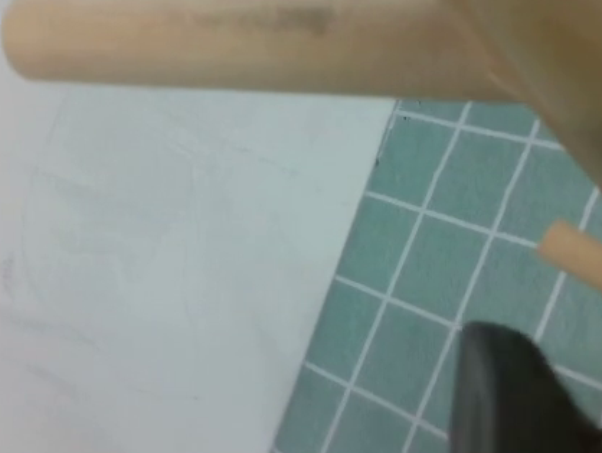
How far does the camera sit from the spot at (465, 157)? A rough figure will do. 447 millimeters
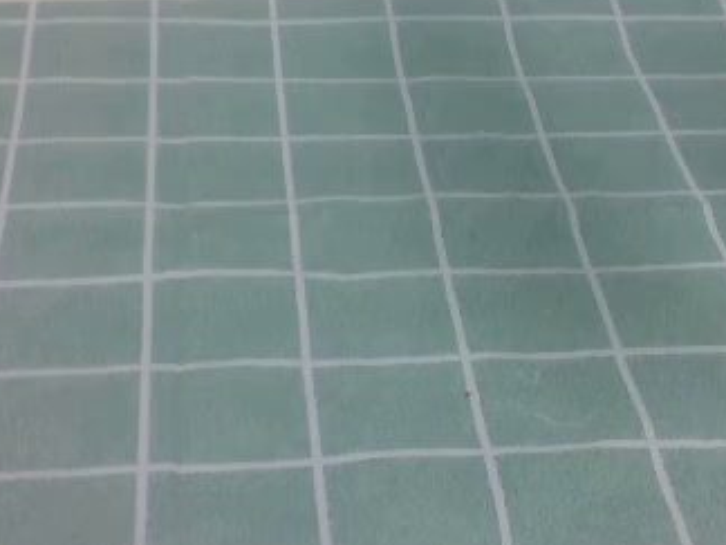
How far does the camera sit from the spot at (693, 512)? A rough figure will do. 377 millimeters
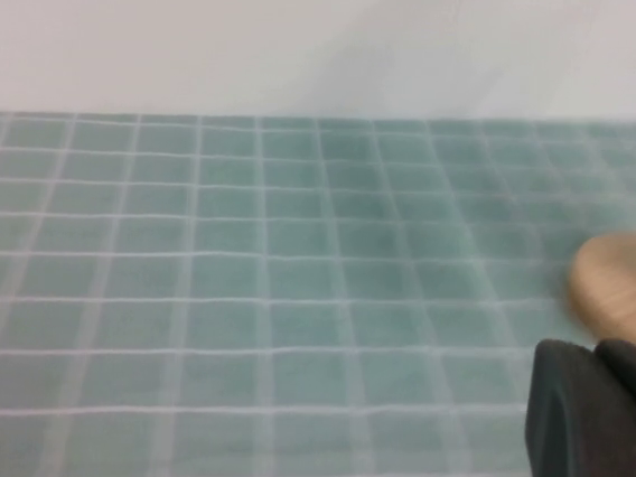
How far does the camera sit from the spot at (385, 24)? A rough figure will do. 565 millimeters
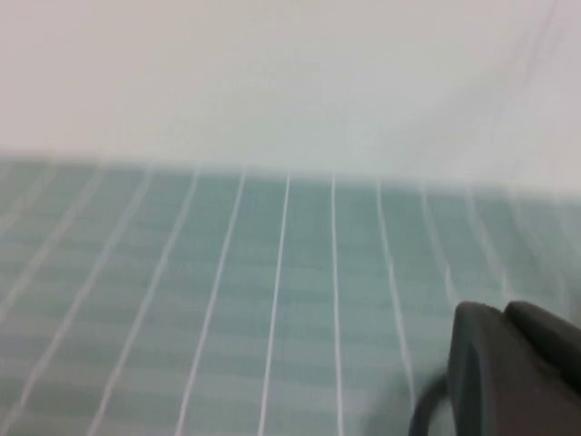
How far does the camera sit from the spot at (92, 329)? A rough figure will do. 391 millimeters
